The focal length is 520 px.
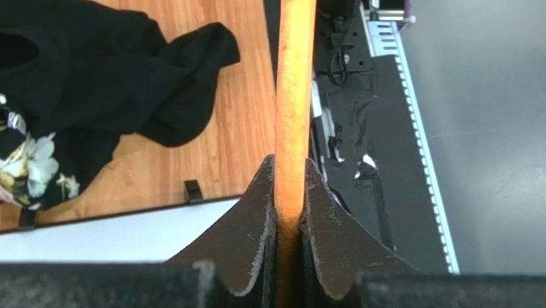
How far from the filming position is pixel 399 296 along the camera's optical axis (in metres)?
0.03

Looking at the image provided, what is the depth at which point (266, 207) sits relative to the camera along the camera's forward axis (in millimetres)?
108

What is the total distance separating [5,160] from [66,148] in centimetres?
6.6

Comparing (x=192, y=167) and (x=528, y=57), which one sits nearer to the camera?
(x=192, y=167)

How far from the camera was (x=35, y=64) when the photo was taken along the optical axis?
416 millimetres

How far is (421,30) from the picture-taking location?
650mm

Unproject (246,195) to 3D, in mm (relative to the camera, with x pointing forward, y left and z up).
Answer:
(118, 6, -9)

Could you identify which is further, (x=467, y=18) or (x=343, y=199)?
(x=467, y=18)

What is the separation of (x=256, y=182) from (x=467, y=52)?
0.60 metres

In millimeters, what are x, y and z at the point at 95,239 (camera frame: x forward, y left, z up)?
(461, 152, -72)

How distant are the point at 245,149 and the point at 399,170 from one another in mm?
172

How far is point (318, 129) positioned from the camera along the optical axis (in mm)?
577

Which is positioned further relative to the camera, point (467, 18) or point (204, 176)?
point (467, 18)

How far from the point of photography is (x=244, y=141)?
1.838 ft

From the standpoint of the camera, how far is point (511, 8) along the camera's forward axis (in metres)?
0.69

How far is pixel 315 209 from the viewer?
10.7cm

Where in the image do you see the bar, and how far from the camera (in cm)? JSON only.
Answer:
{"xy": [294, 89], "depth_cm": 11.2}

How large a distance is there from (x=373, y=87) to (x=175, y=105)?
9.24 inches
